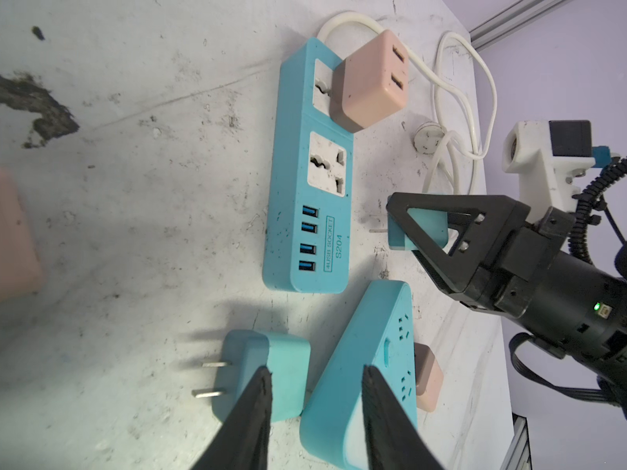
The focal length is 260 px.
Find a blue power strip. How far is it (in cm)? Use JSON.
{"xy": [305, 265], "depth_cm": 16.2}
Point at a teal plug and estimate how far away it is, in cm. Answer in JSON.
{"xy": [279, 351], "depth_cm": 14.5}
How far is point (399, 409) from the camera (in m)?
0.073
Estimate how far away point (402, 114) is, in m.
0.309
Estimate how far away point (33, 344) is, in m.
0.103
